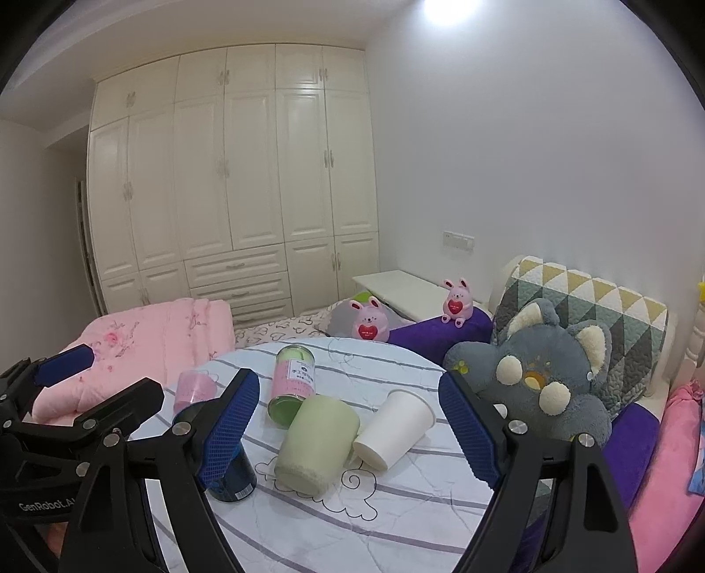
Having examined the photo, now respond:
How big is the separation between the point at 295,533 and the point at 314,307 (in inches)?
81.94

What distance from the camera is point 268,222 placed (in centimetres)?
191.7

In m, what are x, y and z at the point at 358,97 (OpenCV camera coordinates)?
(0.088, -1.711, 1.800)

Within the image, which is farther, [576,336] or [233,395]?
[576,336]

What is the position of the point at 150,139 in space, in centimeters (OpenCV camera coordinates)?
(-146.7, -120.8, 134.2)

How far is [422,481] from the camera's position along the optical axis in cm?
25.2

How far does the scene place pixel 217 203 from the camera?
172.7cm

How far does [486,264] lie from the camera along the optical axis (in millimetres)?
1236

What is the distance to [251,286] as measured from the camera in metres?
2.00

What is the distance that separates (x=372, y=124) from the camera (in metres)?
1.90

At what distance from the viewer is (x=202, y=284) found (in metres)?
1.85

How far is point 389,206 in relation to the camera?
2.00 meters

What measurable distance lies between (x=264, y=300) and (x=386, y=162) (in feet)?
4.71

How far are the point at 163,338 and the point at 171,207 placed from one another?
1159 mm

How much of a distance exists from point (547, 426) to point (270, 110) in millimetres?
2377

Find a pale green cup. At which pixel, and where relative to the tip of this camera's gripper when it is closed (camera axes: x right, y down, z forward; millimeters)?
(318, 441), offset (-32, 109, 129)

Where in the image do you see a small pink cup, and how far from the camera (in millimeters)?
(194, 390), 348 millimeters

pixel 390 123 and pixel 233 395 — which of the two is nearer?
pixel 233 395

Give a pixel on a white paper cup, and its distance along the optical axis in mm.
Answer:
(395, 429), 278 mm

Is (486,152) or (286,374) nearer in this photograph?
(286,374)

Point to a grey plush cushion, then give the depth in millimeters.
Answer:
[546,380], 583 millimeters

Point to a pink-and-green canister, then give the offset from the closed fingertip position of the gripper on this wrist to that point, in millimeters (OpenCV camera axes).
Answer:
(292,386), offset (-75, 76, 220)
